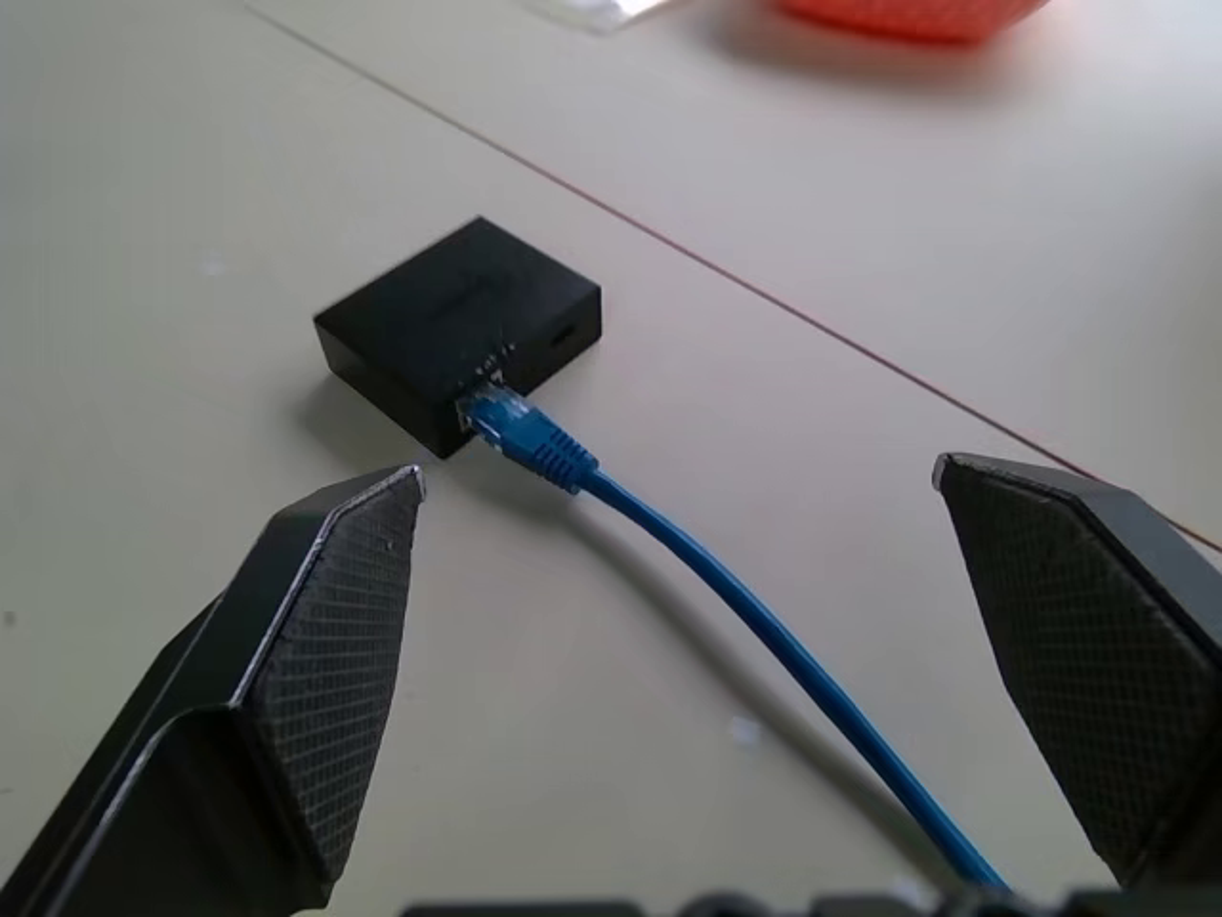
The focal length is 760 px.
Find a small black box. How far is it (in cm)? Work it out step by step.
Location: (482, 306)
Edges: (367, 398), (547, 257)
Apparent size = sqrt((547 - 367)^2 + (398 - 257)^2) = 229 px
Real size: about 5.7 cm
Depth = focal length * real size / apparent size = 760 * 5.7 / 229 = 18.9 cm
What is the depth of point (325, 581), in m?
0.071
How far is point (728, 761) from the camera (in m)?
0.132
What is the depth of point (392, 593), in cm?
9.0
